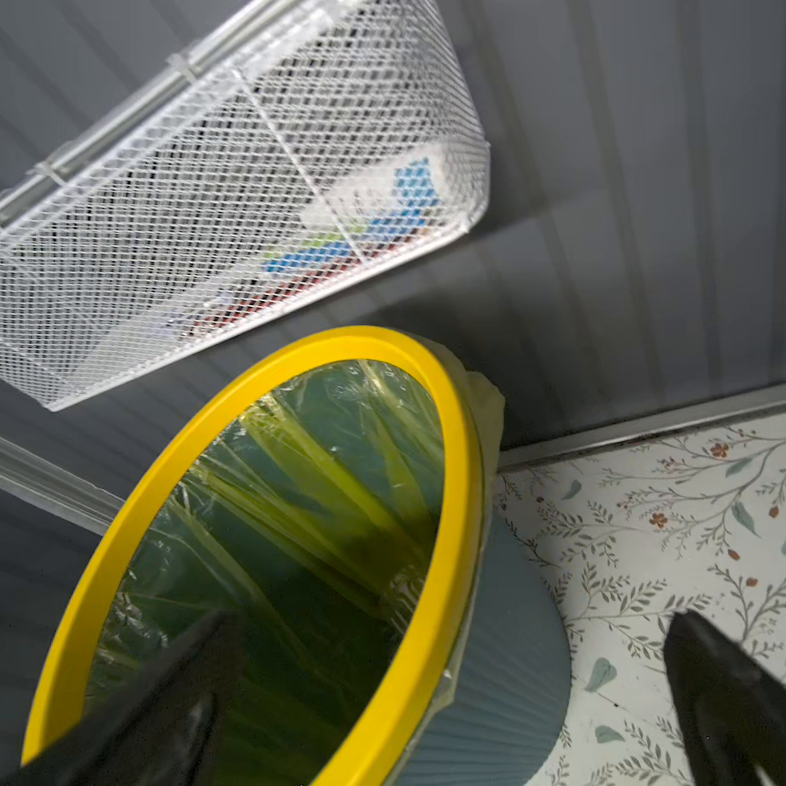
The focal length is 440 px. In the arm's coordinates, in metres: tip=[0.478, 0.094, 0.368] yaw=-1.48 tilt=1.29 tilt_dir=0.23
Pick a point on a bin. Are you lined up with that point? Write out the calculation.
Bin: pixel (308, 511)
Where the gripper would land if lowered straight down: below the picture
Gap right in the picture ≈ -0.219 m
Gap up in the picture ≈ 0.171 m
Picture right, in the arm's axes = (cos(yaw), sin(yaw)) = (cos(-1.48), sin(-1.48)) = (0.091, -0.996)
Picture up, in the arm's axes = (-sin(yaw), cos(yaw)) = (0.996, 0.091)
Move = gap right · picture right + gap up · picture up = -0.219 · (0.091, -0.996) + 0.171 · (0.996, 0.091) = (0.150, 0.234) m
New position = tip + move = (0.478, 0.094) + (0.150, 0.234) = (0.628, 0.328) m
Distance to move = √(0.150² + 0.234²) = 0.278 m
Lined up (within 0.02 m)? 0.278 ≥ 0.02, so no
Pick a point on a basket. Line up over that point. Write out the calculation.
Basket: pixel (42, 304)
Where the gripper would land if lowered straight down: below the picture
Gap right in the picture ≈ -0.269 m
Gap up in the picture ≈ 0.211 m
Picture right, in the arm's axes = (cos(yaw), sin(yaw)) = (cos(-1.48), sin(-1.48)) = (0.091, -0.996)
Picture up, in the arm's axes = (-sin(yaw), cos(yaw)) = (0.996, 0.091)
Move = gap right · picture right + gap up · picture up = -0.269 · (0.091, -0.996) + 0.211 · (0.996, 0.091) = (0.186, 0.287) m
New position = tip + move = (0.478, 0.094) + (0.186, 0.287) = (0.664, 0.381) m
Distance to move = √(0.186² + 0.287²) = 0.342 m
Already lined up (within 0.02 m)? 0.342 ≥ 0.02, so no
